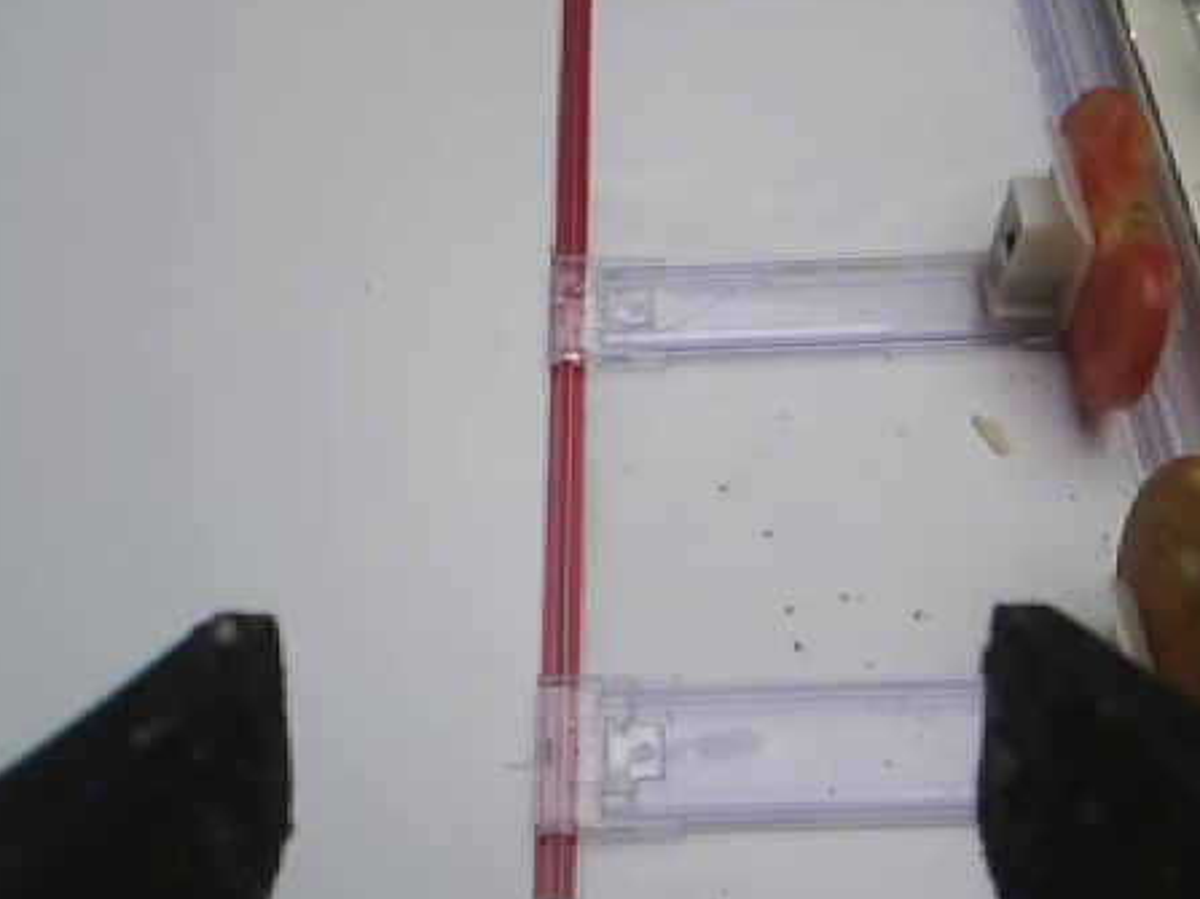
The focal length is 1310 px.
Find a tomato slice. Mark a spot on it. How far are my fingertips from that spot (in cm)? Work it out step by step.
Where the fingertips would meet: at (636, 701), depth ≈ 12.1 cm
Tomato slice: at (1120, 323), depth ≈ 34.0 cm
Forward = object depth - fingertip depth = 34.0 - 12.1 = 21.9 cm
Right of the fingertips ≈ 12.6 cm
Down from the fingertips ≈ -4.7 cm
Distance = √(forward² + right² + down²) = √(21.9² + 12.6² + (-4.7)²) = 25.7 cm
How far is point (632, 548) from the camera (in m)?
0.36
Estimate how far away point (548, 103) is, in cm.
44.7
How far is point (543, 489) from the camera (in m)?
0.37
